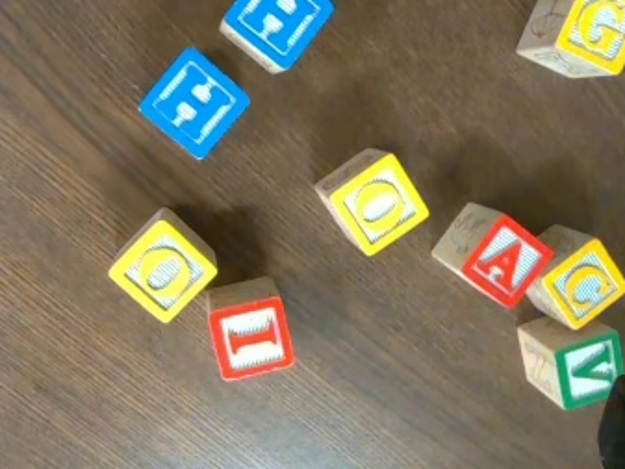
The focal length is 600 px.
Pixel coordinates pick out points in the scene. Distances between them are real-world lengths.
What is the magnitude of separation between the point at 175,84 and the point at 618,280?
20.0 centimetres

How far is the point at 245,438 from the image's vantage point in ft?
0.916

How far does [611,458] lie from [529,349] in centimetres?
20.6

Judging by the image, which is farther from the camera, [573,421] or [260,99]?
[573,421]

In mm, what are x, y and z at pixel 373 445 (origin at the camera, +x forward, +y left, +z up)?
(292, -28, -100)

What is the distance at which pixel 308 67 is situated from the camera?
0.252m

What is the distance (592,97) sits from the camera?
27.8 cm

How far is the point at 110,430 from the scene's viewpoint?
10.49 inches

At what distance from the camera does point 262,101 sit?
0.822ft

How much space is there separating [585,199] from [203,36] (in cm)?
18.8

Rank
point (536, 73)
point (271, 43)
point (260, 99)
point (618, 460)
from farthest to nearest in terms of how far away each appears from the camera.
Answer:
point (536, 73) → point (260, 99) → point (271, 43) → point (618, 460)

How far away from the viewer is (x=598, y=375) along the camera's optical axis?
271 mm

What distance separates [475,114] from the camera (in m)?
0.269

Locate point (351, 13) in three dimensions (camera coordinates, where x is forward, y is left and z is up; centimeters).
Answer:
(25.0, -1.6, 9.2)

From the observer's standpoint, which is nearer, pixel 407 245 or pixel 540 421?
pixel 407 245

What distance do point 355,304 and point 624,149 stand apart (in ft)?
0.471

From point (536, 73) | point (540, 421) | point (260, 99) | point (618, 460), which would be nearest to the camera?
point (618, 460)

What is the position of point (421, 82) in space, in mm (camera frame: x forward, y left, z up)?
(262, -47, 66)

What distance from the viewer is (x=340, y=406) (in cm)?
28.5

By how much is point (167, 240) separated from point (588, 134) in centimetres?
19.5

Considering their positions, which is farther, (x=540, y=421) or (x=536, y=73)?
(x=540, y=421)

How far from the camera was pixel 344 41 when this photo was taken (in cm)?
25.2

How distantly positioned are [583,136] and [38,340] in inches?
10.18
